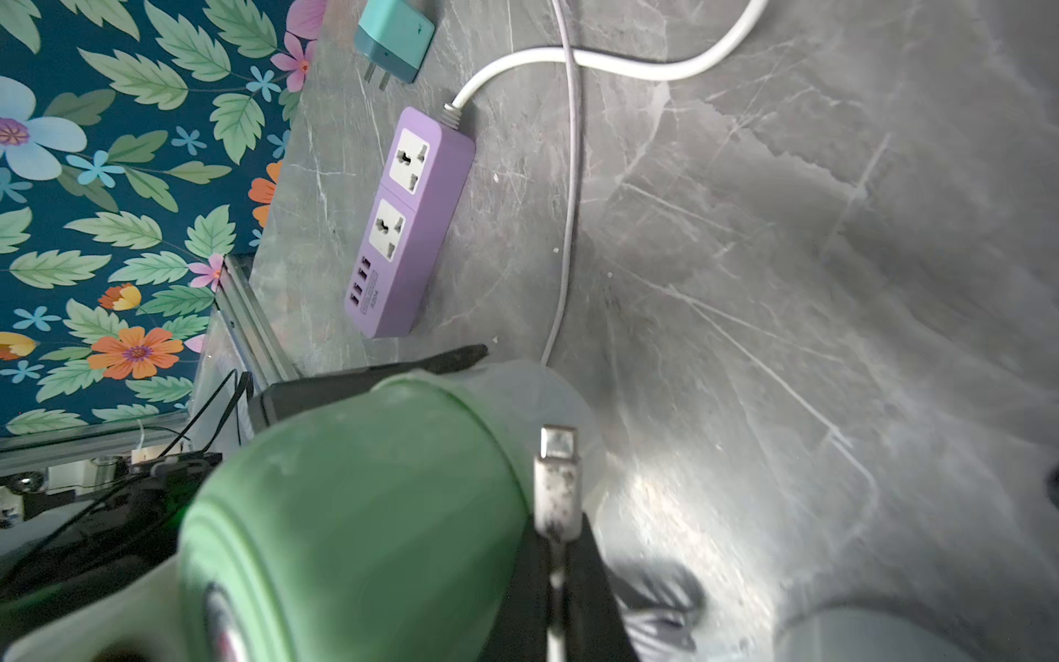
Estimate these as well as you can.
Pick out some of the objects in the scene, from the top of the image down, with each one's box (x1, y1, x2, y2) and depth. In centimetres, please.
- teal power adapter: [354, 0, 435, 89], 27.0 cm
- purple power strip: [345, 107, 475, 338], 25.0 cm

